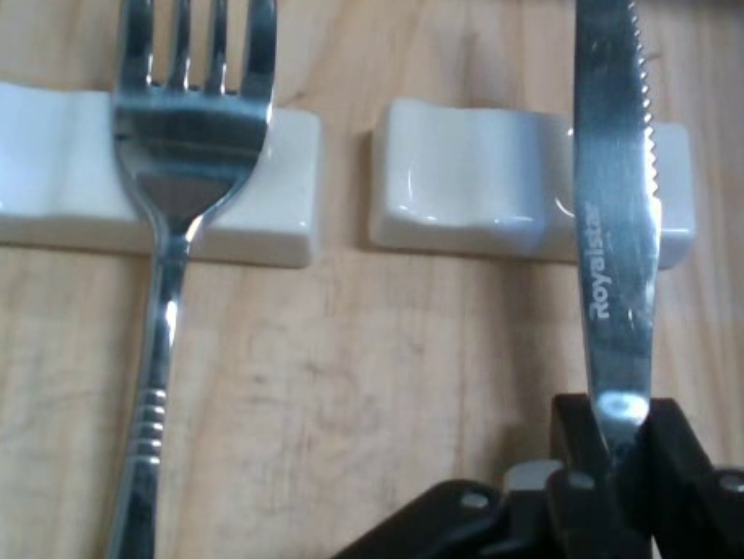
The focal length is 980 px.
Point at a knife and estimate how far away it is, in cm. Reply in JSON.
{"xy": [609, 149], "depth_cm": 18.5}
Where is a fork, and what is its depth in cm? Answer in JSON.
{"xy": [184, 114], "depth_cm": 20.7}
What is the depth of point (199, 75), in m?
0.22
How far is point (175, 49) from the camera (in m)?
0.21
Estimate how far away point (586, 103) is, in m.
0.19
